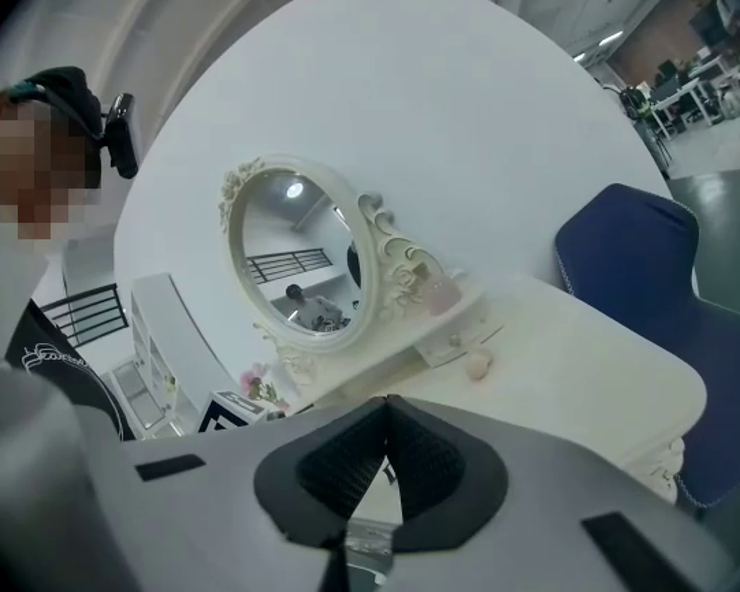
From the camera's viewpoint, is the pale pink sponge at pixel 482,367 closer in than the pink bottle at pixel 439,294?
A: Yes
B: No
A
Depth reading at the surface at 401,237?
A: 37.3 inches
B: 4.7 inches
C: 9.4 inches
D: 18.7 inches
D
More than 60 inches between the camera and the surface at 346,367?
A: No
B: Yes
A
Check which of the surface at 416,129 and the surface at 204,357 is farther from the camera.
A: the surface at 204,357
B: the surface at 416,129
A
